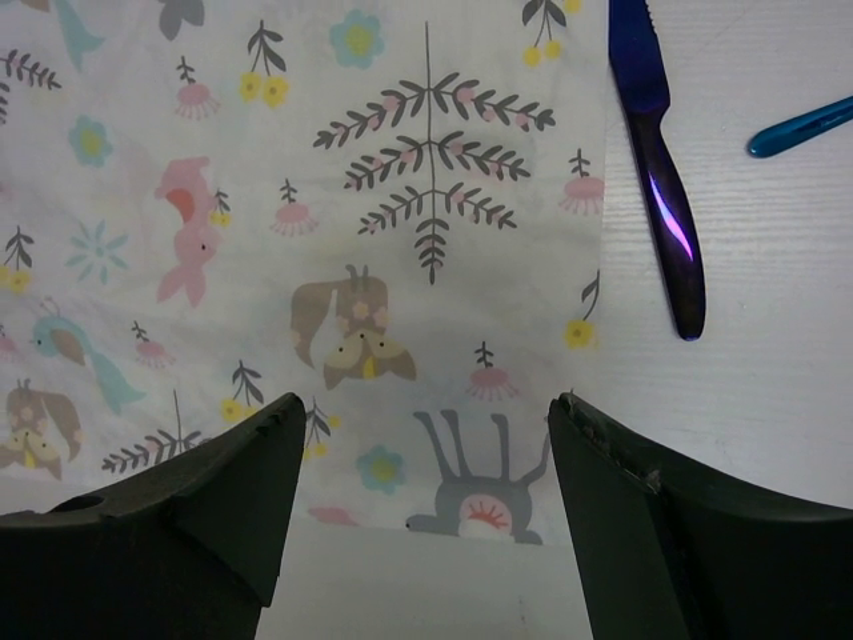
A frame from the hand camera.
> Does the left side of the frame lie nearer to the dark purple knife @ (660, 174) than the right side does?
No.
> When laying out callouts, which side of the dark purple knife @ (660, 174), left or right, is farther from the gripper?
Right.
